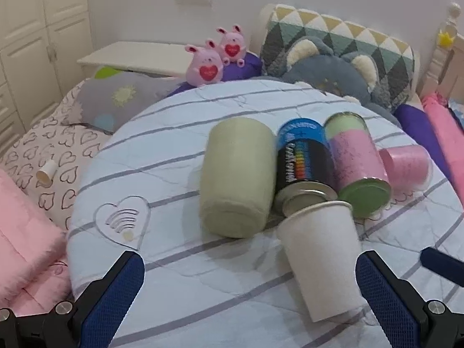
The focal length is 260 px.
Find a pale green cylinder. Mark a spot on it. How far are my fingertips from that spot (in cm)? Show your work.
Where the fingertips would meet: pixel (248, 245), depth ≈ 13.1 cm
Pale green cylinder: pixel (238, 173), depth ≈ 22.3 cm
Forward = object depth - fingertip depth = 22.3 - 13.1 = 9.2 cm
Right of the fingertips ≈ -0.9 cm
Down from the fingertips ≈ -4.0 cm
Total distance = √(forward² + right² + down²) = √(9.2² + (-0.9)² + (-4.0)²) = 10.1 cm
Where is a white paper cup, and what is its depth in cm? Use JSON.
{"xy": [319, 236], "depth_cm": 18.9}
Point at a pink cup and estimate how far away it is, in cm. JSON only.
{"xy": [409, 167], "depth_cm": 28.1}
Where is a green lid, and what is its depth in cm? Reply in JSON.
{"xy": [368, 195], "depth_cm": 24.9}
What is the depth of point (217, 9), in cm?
112.8
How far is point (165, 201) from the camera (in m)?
0.266
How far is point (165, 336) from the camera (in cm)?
16.9
